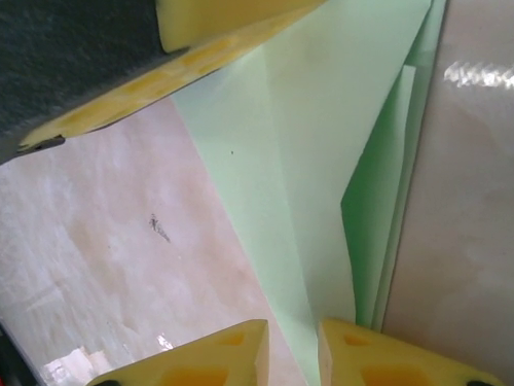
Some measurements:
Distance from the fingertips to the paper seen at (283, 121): 0.050 m.
